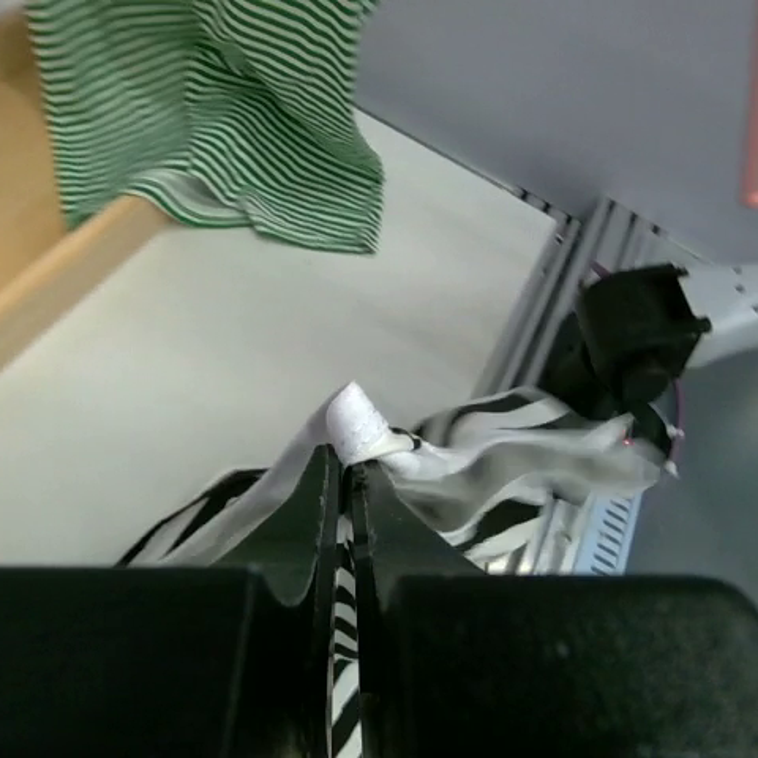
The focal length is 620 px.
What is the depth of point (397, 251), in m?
0.601
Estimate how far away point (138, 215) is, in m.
0.495
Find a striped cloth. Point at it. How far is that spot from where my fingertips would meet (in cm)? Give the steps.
Where the fingertips would meet: at (351, 465), depth ≈ 14.9 cm
Striped cloth: at (207, 109), depth ≈ 56.0 cm
Ahead = object depth - fingertip depth = 56.0 - 14.9 = 41.1 cm
Right of the fingertips ≈ -13.7 cm
Down from the fingertips ≈ -27.1 cm
Distance = √(ahead² + right² + down²) = √(41.1² + (-13.7)² + (-27.1)²) = 51.1 cm
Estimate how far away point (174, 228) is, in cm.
54.6
